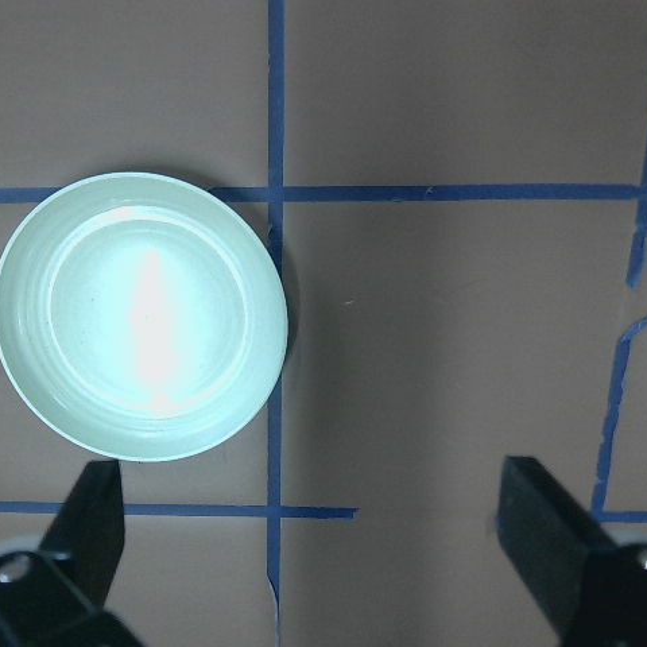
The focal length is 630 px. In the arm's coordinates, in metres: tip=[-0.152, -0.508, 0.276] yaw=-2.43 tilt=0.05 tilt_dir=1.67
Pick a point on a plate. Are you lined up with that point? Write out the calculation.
Plate: at (140, 303)
Going straight down, the gripper lands at: (301, 279)
Error right in the image ~ -0.109 m
Error up in the image ~ -0.014 m
Image right, in the arm's axes = (cos(yaw), sin(yaw)) = (cos(-2.43), sin(-2.43)) = (-0.757, -0.653)
Image up, in the arm's axes = (-sin(yaw), cos(yaw)) = (0.653, -0.757)
Move = error right * image right + error up * image up = -0.109 * (-0.757, -0.653) + (-0.014) * (0.653, -0.757) = (0.073, 0.082) m
Target = tip + move = (-0.152, -0.508) + (0.073, 0.082) = (-0.079, -0.426) m
Length of the move = sqrt(0.073**2 + 0.082**2) = 0.110 m
Lined up (within 0.02 m)? 0.110 >= 0.02, so no
